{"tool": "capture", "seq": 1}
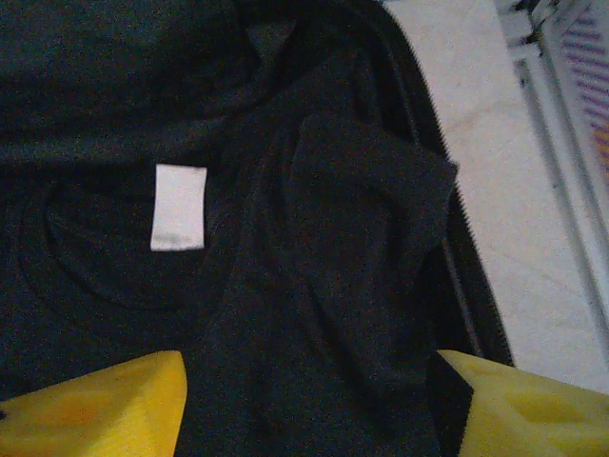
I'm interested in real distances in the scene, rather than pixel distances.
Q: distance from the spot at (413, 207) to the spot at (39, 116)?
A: Approx. 7.8 inches.
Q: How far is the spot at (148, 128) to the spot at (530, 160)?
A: Approx. 9.6 inches.
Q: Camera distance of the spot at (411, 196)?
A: Approx. 6.0 inches.
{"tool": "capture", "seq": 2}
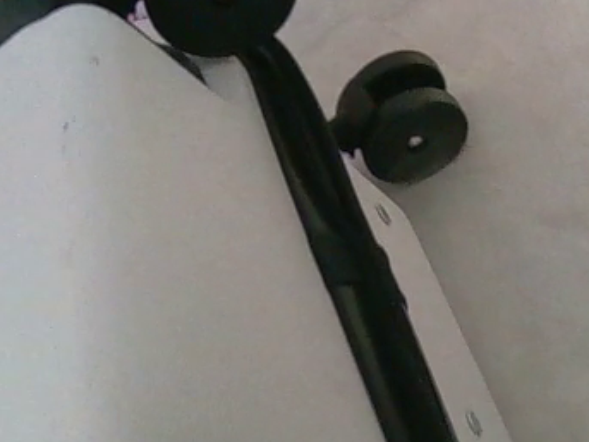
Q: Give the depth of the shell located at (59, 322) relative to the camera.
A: Approx. 5.6 inches.
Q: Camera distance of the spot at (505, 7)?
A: Approx. 15.5 inches.
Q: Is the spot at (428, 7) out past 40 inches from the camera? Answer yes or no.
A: No.
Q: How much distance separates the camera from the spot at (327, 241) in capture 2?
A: Approx. 8.6 inches.
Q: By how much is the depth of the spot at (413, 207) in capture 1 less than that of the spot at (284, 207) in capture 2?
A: 2.5 inches.
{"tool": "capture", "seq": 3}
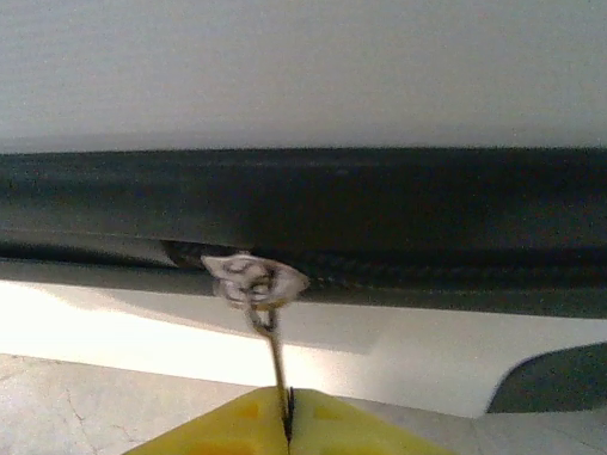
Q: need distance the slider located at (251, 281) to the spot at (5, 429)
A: Approx. 6.4 inches.
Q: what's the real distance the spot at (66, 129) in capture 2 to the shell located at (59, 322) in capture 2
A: Approx. 2.2 inches.
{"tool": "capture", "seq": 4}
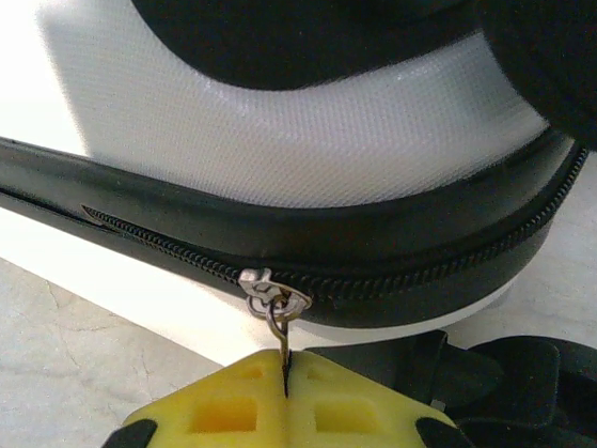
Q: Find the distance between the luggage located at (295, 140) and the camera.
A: Approx. 2.6 inches.
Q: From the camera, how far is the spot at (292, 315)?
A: Approx. 3.4 inches.
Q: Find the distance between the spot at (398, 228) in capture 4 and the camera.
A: Approx. 2.9 inches.
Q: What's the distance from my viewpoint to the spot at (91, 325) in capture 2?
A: Approx. 5.4 inches.
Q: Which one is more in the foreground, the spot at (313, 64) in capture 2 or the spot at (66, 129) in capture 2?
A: The spot at (66, 129) in capture 2.
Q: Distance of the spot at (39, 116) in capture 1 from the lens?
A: Approx. 7.8 inches.
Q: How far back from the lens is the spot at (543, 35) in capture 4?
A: Approx. 1.9 inches.
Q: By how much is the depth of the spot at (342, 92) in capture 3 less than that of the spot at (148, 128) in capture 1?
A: 5.7 inches.
